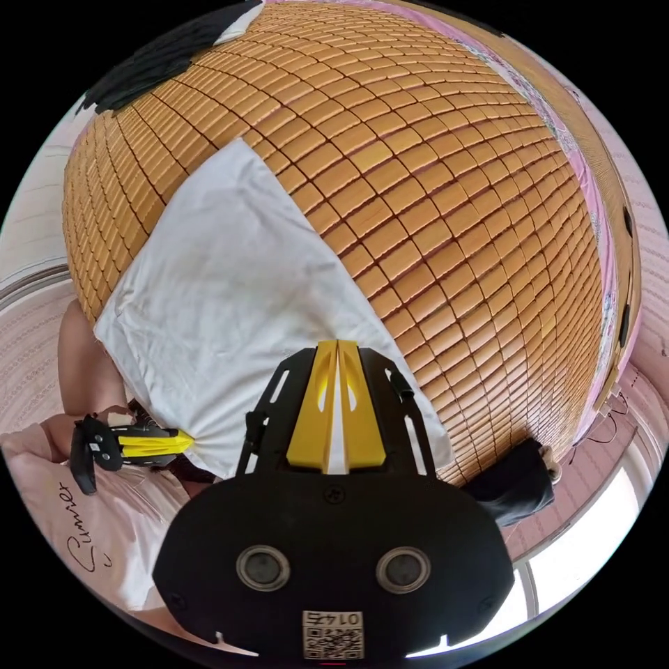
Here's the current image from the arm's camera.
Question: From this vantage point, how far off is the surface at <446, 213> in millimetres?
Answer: 135 mm

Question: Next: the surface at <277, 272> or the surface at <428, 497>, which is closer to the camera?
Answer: The surface at <428, 497>

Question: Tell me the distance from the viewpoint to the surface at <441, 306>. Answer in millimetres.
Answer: 166 mm

